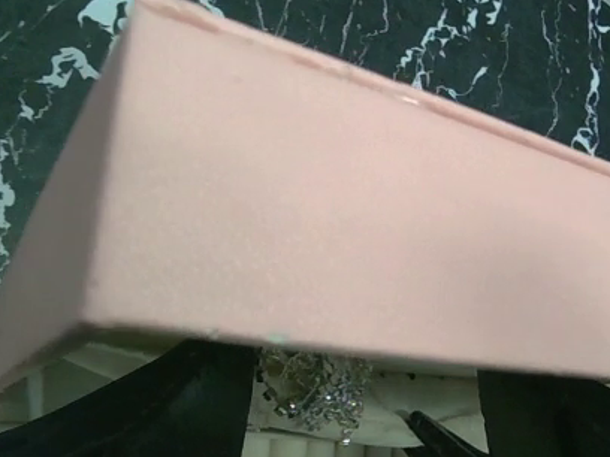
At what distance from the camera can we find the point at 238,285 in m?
0.07

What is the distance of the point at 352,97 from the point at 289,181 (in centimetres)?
1.7

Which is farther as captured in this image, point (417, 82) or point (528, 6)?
point (528, 6)

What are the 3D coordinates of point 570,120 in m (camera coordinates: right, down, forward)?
(0.193, -0.079, 0.454)

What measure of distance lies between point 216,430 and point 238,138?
6.1cm

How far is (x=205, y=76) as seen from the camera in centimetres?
7.9

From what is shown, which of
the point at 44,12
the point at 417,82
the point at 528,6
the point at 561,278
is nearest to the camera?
the point at 561,278

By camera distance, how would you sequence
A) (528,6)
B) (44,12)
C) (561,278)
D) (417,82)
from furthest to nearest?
(528,6), (417,82), (44,12), (561,278)

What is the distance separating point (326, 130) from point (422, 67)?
32.9 cm

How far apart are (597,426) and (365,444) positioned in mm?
178

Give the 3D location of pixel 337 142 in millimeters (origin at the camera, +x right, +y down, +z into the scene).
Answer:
(4, -11, 83)

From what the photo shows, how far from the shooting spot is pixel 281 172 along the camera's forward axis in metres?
0.08

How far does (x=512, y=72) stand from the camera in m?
0.43

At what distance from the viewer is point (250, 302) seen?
71 millimetres

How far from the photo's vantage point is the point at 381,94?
0.295ft

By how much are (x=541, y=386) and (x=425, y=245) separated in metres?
0.03

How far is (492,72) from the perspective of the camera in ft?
1.39

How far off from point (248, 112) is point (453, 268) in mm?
33

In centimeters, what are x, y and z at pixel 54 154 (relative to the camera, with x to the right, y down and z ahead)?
(-10.5, -3.1, 28.7)

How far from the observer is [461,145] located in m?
0.09

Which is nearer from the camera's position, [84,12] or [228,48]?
[228,48]

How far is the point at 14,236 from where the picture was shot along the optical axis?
274 millimetres

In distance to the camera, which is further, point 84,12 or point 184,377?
point 84,12
